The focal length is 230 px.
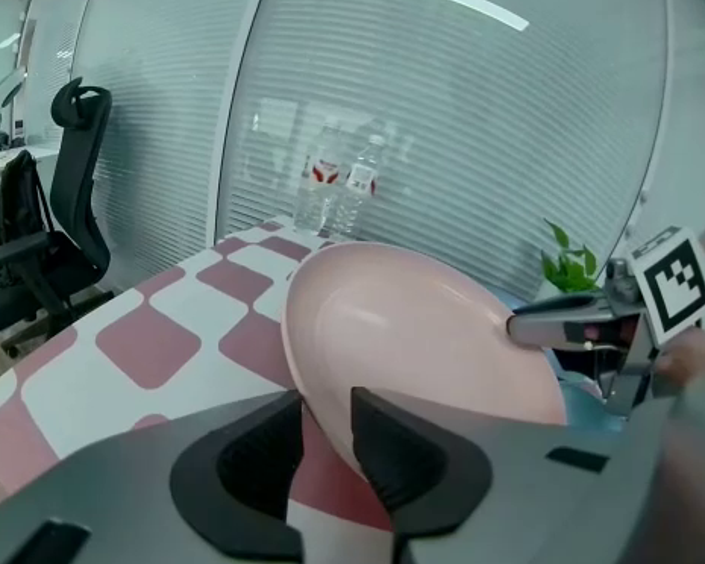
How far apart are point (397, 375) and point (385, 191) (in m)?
0.454

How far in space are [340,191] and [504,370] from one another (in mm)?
392

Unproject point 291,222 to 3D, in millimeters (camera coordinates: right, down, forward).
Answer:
(-138, -140, 505)

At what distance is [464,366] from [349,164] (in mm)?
395

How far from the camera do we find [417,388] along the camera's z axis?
0.164m

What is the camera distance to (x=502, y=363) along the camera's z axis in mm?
200

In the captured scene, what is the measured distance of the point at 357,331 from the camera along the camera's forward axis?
183mm

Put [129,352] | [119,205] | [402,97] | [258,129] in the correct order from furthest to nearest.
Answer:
[119,205] > [258,129] > [402,97] > [129,352]

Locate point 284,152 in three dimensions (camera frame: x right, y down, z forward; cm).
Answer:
(-16.1, -31.9, 49.8)

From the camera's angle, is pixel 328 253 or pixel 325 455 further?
pixel 328 253

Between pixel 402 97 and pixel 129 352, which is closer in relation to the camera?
pixel 129 352

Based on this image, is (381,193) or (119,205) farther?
(119,205)

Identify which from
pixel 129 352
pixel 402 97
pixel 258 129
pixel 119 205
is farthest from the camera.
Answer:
pixel 119 205

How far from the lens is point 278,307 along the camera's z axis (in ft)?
0.783

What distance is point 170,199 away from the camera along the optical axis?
0.587 m

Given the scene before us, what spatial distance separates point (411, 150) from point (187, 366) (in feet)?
1.806

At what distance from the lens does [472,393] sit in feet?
0.566

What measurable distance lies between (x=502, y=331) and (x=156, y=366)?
1.035 feet

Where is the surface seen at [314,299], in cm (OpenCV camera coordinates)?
(-3.0, 1.4, 17.6)

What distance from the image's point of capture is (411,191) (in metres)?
0.511

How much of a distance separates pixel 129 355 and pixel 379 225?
533mm

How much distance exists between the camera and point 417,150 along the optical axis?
46.7 centimetres

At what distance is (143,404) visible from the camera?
101mm
